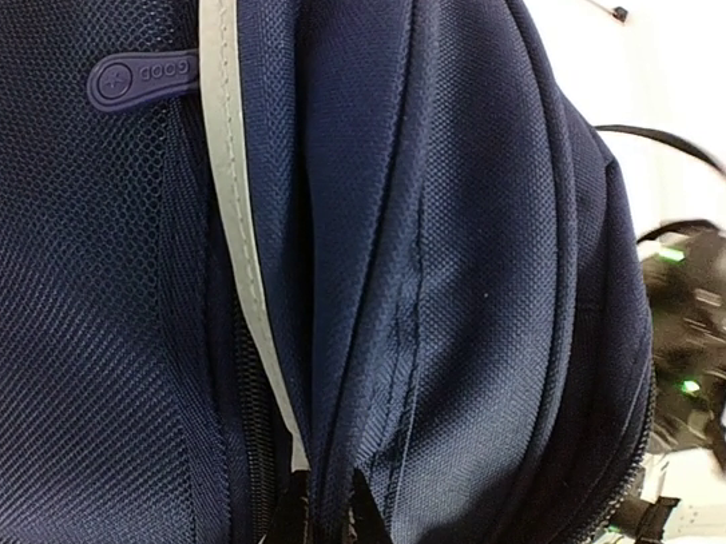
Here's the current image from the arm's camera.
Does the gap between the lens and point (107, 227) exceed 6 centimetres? yes
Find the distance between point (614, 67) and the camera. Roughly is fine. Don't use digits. fifty-seven centimetres
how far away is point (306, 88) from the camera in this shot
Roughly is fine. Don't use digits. nine centimetres
